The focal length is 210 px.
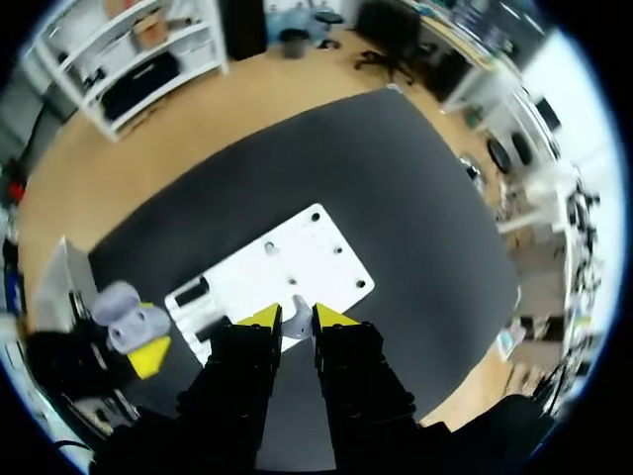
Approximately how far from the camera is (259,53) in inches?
56.61

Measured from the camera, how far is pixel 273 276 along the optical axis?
29.4 centimetres

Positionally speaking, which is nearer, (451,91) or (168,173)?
(168,173)

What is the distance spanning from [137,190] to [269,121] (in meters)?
1.015

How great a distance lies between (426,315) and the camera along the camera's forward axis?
0.299m

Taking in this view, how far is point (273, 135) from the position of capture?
35.6 centimetres

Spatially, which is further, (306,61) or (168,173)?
(306,61)

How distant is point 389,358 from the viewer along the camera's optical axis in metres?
0.280

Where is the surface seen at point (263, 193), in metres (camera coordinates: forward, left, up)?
(0.329, 0.065, 0.060)

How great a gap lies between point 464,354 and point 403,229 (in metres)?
0.315

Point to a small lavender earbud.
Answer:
(294, 321)

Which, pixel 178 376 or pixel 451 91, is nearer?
pixel 178 376

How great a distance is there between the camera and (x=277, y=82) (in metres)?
1.340

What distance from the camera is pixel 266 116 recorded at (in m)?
1.249

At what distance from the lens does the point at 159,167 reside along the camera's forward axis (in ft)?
3.660

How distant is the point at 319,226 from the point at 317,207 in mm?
30

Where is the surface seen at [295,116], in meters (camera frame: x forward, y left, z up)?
(0.369, 0.018, 0.226)

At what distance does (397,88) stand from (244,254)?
547 mm
